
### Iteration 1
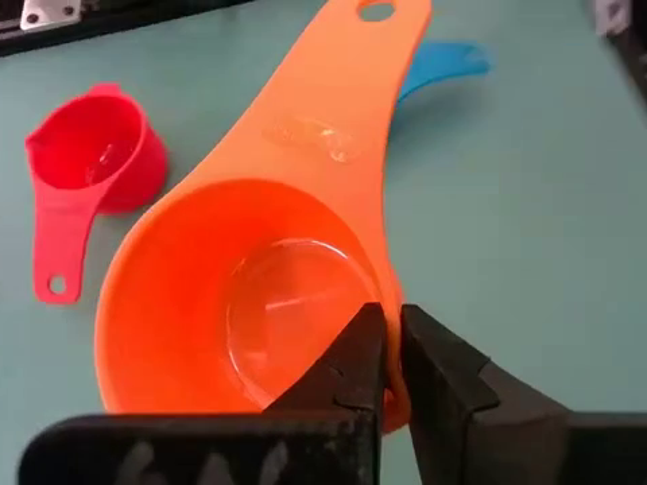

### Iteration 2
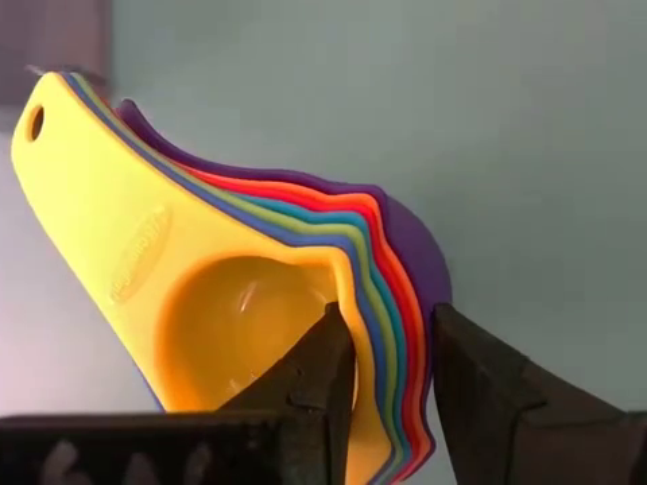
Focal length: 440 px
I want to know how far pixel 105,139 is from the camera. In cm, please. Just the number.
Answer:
11.5
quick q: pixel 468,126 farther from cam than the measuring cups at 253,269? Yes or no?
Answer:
Yes.
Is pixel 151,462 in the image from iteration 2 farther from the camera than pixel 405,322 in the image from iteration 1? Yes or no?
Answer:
No.
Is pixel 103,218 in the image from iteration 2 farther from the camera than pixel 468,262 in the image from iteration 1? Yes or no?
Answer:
No.
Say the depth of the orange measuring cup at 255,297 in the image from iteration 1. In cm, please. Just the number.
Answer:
14.0
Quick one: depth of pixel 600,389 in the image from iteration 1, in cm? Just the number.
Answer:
22.1
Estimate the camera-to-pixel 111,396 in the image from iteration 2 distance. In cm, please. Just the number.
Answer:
25.2
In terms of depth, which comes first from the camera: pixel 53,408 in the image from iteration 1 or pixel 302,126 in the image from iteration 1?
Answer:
pixel 302,126 in the image from iteration 1
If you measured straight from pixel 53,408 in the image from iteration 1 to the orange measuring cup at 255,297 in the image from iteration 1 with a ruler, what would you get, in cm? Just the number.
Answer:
20.2
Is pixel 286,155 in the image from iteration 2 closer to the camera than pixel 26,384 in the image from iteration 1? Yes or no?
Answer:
Yes.
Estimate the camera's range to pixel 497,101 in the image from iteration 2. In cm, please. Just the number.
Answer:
16.7
